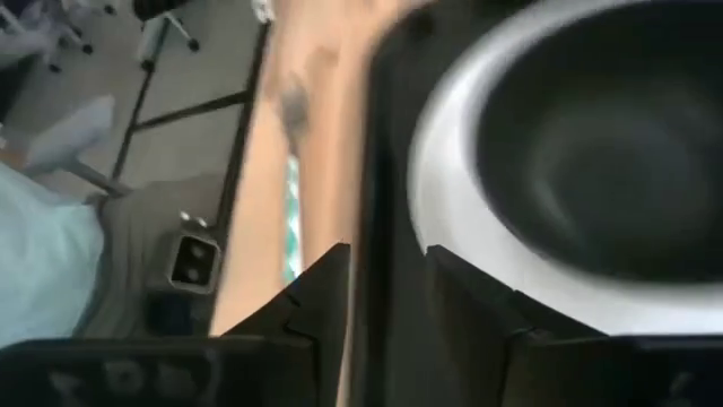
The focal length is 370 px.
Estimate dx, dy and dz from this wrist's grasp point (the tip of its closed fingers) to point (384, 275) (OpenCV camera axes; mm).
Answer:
(6, 33, 145)

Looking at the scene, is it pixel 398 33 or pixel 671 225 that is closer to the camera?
pixel 671 225

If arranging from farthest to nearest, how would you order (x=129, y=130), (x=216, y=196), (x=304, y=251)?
(x=129, y=130), (x=216, y=196), (x=304, y=251)

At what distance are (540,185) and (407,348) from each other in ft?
0.45

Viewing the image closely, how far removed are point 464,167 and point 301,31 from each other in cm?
26.3

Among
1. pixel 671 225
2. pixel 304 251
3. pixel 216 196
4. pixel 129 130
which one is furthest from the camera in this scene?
pixel 129 130

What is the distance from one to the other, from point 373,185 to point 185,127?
183.3 cm

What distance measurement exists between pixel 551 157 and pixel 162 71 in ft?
7.92

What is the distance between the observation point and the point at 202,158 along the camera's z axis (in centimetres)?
168.3

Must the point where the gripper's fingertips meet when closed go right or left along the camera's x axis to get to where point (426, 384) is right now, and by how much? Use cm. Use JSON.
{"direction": "right", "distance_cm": 3.0}

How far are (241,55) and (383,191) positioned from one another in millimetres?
1892

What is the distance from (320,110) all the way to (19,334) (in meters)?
0.51

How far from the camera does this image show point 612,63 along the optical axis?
0.671 feet

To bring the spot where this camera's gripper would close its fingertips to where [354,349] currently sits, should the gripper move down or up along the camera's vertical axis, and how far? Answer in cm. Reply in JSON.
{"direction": "down", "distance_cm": 7.3}

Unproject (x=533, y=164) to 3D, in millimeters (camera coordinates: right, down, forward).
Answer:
(117, -25, 247)

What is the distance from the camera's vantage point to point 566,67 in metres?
0.21

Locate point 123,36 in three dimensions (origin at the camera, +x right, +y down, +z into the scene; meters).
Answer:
(-1.618, -1.124, 2.491)

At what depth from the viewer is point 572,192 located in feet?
0.76

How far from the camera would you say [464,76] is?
0.29 meters

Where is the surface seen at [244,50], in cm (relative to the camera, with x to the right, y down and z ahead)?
(-59.9, -78.1, 189.9)

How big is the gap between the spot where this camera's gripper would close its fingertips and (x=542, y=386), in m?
0.06

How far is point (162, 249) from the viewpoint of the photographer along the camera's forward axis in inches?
11.00

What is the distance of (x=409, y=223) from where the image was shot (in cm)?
26.8

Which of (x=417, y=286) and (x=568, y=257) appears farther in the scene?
(x=417, y=286)

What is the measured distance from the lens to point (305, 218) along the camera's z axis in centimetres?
30.5

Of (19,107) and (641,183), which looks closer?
(641,183)

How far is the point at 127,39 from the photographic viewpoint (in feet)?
8.07
